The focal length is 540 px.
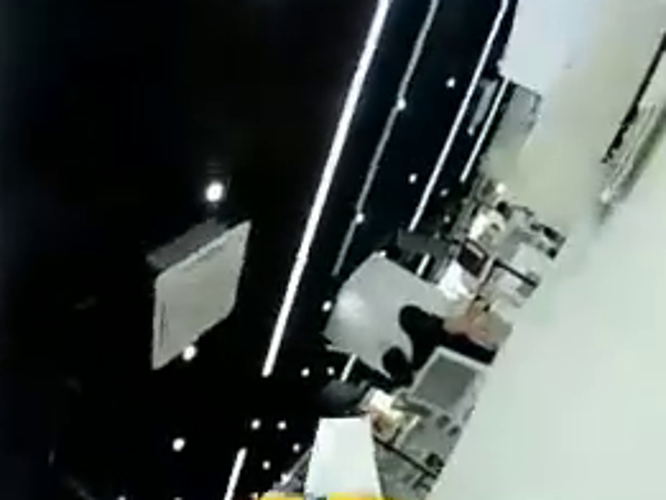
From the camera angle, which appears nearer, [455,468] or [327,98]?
[455,468]

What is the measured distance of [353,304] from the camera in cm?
627.9

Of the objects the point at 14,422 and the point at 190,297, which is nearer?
the point at 14,422

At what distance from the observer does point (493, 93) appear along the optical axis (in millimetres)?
6207

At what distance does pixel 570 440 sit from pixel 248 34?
336.2cm

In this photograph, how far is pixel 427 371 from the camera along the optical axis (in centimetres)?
292.1

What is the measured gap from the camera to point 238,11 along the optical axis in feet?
10.039

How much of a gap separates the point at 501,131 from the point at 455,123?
56.9 cm

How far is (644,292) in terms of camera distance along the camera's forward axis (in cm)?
33.8

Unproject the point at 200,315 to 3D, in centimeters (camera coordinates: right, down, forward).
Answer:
(-96.6, 47.6, 382.4)

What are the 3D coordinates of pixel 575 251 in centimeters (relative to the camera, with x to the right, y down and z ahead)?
(40.7, 0.2, 84.0)

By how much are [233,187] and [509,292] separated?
2134 mm

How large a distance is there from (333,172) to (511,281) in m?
1.898

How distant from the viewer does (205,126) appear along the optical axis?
131.53 inches

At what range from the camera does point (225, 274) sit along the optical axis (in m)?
3.865

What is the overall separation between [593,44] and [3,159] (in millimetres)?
2524

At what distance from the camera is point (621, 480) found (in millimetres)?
203

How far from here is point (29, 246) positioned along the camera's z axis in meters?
2.585

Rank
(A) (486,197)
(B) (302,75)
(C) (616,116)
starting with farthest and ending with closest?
1. (A) (486,197)
2. (B) (302,75)
3. (C) (616,116)

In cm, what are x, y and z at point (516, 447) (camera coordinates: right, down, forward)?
(16.9, 18.0, 44.8)

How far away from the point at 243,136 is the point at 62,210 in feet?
4.742

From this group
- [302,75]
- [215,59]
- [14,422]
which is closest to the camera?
[14,422]

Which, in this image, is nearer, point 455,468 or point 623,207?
point 623,207
